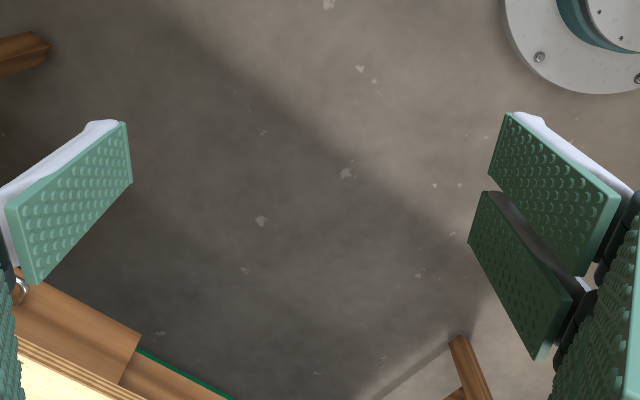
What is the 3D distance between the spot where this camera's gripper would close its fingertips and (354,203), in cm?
109.9

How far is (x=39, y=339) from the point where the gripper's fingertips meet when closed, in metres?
0.536

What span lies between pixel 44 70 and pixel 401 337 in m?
1.306

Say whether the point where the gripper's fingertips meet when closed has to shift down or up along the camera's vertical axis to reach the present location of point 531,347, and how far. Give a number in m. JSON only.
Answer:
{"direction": "down", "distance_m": 0.056}

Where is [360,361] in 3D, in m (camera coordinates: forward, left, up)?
(1.561, -0.142, -0.568)

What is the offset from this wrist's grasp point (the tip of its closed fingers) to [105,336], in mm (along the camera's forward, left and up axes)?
(434, 290, -197)

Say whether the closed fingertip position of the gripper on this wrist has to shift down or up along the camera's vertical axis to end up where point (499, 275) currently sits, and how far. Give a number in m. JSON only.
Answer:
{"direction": "down", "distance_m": 0.038}

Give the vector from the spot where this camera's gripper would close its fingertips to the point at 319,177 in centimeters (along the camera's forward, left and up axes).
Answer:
(105.6, -0.3, 5.3)

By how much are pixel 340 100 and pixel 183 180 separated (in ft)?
1.600

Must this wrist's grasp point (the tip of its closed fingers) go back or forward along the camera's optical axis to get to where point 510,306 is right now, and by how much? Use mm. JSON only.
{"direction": "back", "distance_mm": 19}

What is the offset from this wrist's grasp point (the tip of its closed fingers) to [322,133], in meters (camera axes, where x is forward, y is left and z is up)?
(0.997, -0.011, 0.166)

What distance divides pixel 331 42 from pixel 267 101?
216mm

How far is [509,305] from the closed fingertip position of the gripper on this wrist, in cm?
8.7

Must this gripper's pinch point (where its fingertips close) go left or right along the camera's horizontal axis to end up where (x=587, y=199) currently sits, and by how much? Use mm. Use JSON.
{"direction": "right", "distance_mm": 76}

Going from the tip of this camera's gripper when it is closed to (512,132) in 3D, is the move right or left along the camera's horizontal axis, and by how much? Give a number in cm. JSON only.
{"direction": "right", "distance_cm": 7.5}

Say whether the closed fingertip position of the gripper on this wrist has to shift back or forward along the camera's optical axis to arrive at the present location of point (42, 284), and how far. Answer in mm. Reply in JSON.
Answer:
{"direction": "forward", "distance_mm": 426}

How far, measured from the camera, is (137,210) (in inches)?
50.47

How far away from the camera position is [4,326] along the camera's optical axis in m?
0.090

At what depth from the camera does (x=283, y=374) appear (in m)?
1.592

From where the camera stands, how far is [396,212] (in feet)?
4.209
